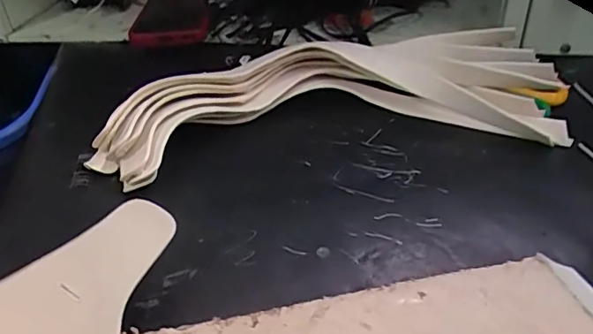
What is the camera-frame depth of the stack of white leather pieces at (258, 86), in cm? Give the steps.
Edge pixels: (96, 135), (566, 86)
Physical size across the view ≈ 38.2 cm
Size in pixels = √((566 - 96)² + (135 - 86)²) = 473 px
Focal length ≈ 520 px
Distance = focal length × physical size / size in pixels = 520 × 38.2 / 473 = 42.0 cm
